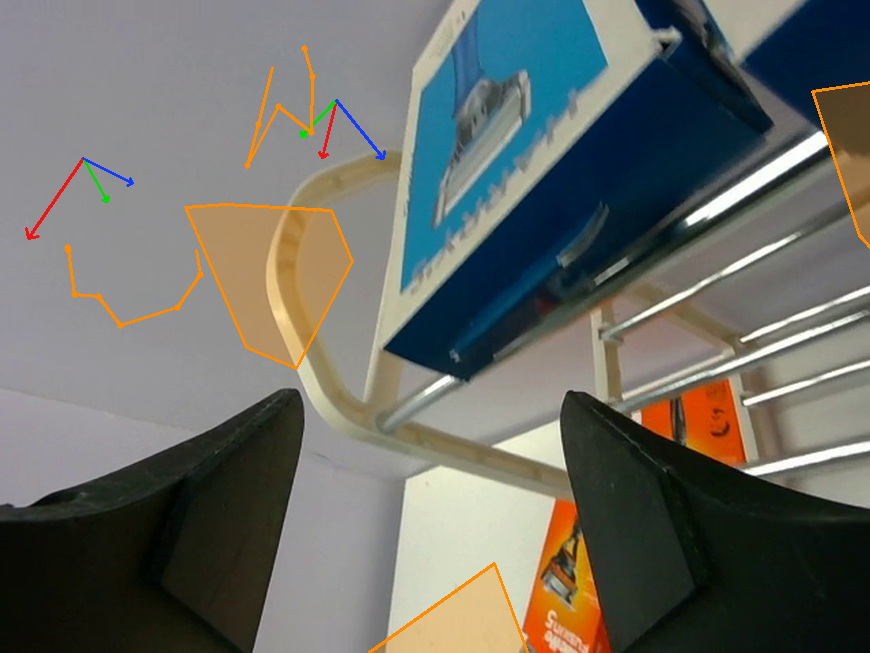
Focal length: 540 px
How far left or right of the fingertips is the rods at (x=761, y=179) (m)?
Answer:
right by 0.073 m
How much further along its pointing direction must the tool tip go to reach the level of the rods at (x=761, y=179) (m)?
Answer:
0.014 m
